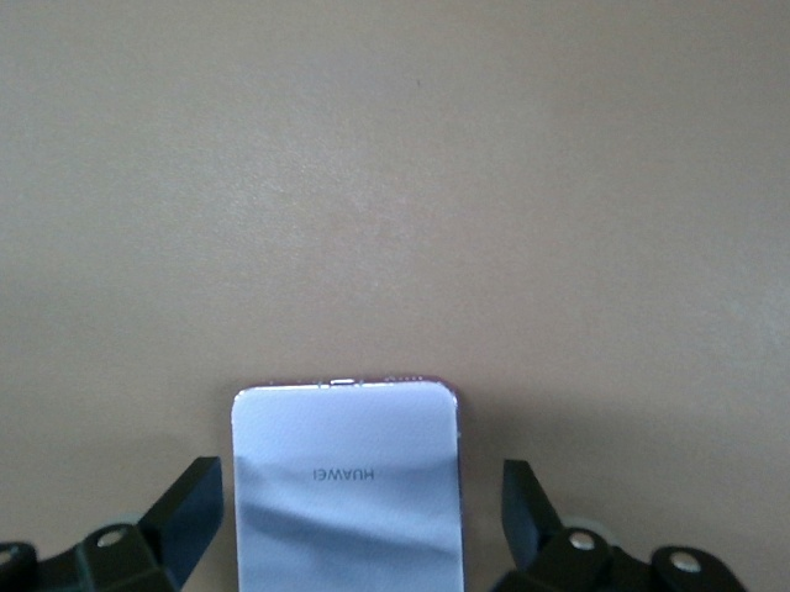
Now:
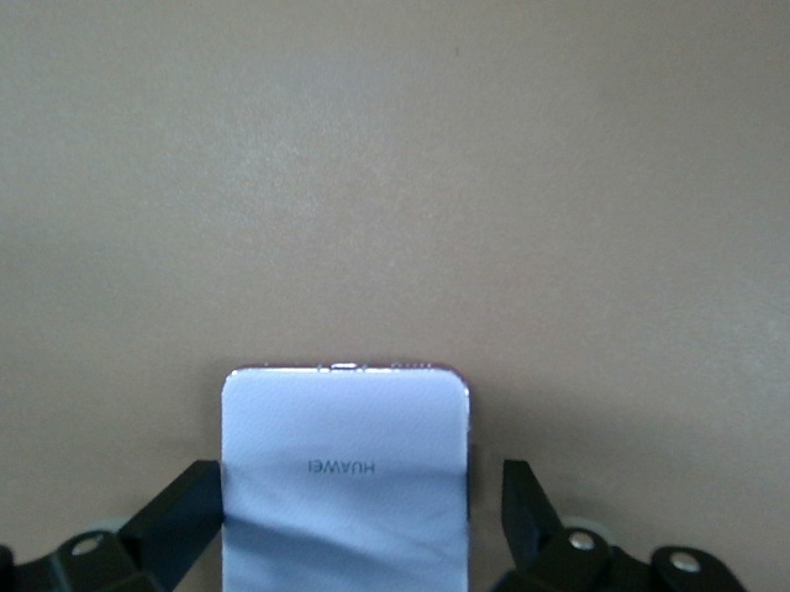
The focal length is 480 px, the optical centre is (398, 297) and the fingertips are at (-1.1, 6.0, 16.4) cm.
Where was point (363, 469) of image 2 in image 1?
[363, 475]
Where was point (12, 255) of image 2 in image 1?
[32, 306]
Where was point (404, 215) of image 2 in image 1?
[383, 237]
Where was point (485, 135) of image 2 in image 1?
[452, 157]
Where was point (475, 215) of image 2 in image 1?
[449, 231]
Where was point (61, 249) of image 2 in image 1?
[74, 297]
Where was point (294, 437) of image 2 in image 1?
[299, 448]
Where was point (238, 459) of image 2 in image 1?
[249, 470]
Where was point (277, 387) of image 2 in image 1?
[281, 404]
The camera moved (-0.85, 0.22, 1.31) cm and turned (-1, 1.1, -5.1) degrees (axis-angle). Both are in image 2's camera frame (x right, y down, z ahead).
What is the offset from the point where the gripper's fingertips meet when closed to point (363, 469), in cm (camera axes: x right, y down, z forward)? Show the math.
Same point in image 1: (363, 475)
Lens distortion: small
Without the rotation = (363, 475) rotated by (1, -1.1, 5.1) degrees = (339, 462)
Shift in x = 339 - 363 = -24 px
Pixels from centre = 339 - 398 = -59 px
Depth = (focal length × move right - pixels from centre × move ahead) / shift = (480 × (-0.85) - (-59) × 1.31) / (-24) = (-408 - (-77.29)) / (-24) = -330.71 / (-24) = 13.8 cm
Right of the camera = (x - centre x) × depth / focal length = (363 - 398) × 13.8 / 480 = -1.0 cm
Down from the camera = (y - centre y) × depth / focal length = (469 - 297) × 13.8 / 480 = 4.9 cm
Offset = (right, down, depth) - fingertips = (-1.0, 4.9, 13.8) - (-1.1, 6.0, 16.4) = (0.1, -1.1, -2.6) cm
Would closing now pinch that exact spot? maybe
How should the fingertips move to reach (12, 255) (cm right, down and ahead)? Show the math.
Same point in image 1: (32, 306)
Lens distortion: small
Without the rotation = (32, 306) rotated by (1, -1.1, 5.1) degrees = (18, 264)
Shift in y = 264 - 255 = 9 px, too small to triangulate
Depth by eye ≈ 15.9 cm
Right of the camera = (x - centre x) × depth / focal length = (12 - 398) × 15.9 / 480 = -12.8 cm
Down from the camera = (y - centre y) × depth / focal length = (255 - 297) × 15.9 / 480 = -1.4 cm
Offset = (right, down, depth) - fingertips = (-12.8, -1.4, 15.9) - (-1.1, 6.0, 16.4) = (-11.7, -7.4, -0.5) cm
Would closing now pinch that exact spot? no
